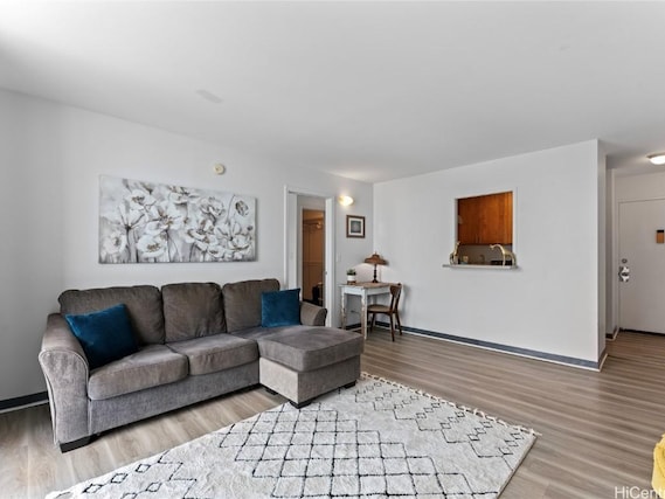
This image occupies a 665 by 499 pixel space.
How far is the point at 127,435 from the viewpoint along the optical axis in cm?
233

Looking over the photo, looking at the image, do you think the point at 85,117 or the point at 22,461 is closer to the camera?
the point at 22,461

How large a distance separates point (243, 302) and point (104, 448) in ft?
5.64

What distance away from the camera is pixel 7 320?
2.66 m

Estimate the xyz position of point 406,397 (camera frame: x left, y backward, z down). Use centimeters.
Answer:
(-62, -287, 126)

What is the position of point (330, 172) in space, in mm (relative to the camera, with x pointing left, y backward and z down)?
(33, -5145, -1168)

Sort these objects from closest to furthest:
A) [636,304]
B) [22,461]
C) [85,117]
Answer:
[22,461] → [85,117] → [636,304]

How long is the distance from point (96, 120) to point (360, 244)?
3837 mm

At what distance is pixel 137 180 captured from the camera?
3281mm

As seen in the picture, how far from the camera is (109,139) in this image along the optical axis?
315cm

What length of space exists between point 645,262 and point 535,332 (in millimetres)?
2823

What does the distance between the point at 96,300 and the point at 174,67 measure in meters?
1.98

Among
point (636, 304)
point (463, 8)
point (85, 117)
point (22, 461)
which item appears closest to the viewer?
point (463, 8)

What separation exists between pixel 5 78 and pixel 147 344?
2.26m

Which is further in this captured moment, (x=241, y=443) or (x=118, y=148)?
(x=118, y=148)

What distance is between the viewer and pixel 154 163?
11.2 ft

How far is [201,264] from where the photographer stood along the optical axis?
12.2ft

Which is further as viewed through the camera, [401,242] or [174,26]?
[401,242]

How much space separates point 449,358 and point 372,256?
7.07ft

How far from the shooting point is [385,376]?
11.1ft

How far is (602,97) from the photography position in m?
2.62

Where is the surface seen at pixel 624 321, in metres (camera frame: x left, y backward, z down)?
(-4.74, -5.45, 1.18)

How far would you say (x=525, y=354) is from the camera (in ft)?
13.5
